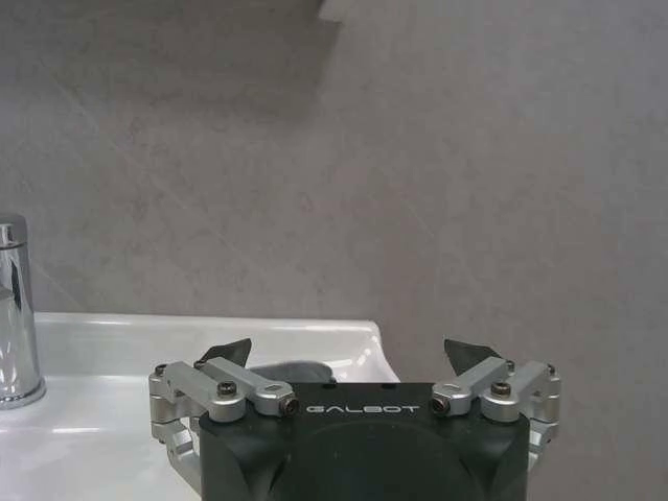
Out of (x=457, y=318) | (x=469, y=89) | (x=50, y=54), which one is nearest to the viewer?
(x=50, y=54)

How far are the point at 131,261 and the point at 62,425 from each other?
183mm

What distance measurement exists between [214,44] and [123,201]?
0.204 meters

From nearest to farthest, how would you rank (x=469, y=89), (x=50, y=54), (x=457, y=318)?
(x=50, y=54) → (x=469, y=89) → (x=457, y=318)

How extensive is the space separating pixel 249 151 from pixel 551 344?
1.705 ft

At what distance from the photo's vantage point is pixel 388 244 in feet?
1.750

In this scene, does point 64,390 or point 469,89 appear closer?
point 64,390

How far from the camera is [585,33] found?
52.2 cm

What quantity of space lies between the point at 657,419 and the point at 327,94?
0.750 m

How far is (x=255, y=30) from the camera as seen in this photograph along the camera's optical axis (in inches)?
17.71

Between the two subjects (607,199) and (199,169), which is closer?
(199,169)

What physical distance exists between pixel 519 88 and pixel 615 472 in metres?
0.660

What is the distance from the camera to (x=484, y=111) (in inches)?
20.43

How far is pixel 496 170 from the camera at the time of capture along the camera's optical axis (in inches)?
21.22

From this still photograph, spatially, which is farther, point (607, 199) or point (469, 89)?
point (607, 199)

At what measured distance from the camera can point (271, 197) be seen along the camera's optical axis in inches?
19.36

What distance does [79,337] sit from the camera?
456 millimetres

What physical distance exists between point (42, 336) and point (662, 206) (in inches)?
33.00

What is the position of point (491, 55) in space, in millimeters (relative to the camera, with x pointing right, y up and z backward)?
(196, 243, -506)

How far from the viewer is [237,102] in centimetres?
46.2

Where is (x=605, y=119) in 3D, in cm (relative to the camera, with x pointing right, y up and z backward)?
(37.0, 17.9, -55.2)

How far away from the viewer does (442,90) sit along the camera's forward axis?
50.3cm

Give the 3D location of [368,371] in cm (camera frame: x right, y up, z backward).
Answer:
(4.1, -14.4, -48.3)
